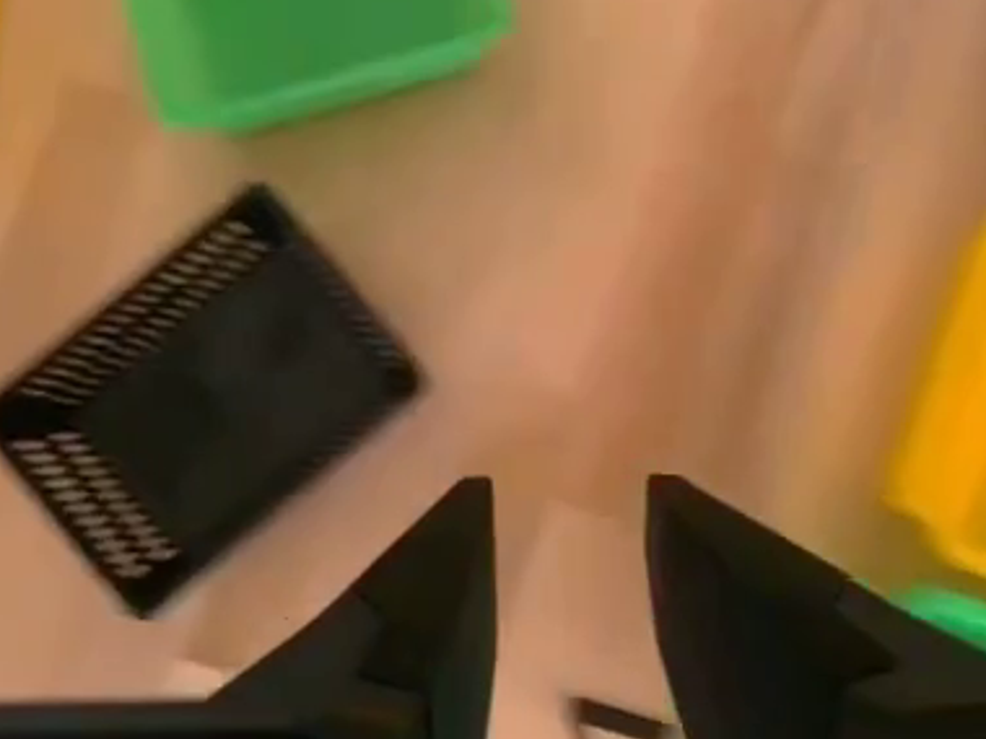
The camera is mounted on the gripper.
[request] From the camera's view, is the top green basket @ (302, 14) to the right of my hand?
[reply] No.
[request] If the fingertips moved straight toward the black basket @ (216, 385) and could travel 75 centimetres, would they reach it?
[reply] Yes.
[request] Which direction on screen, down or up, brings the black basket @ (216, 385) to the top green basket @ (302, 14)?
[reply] up
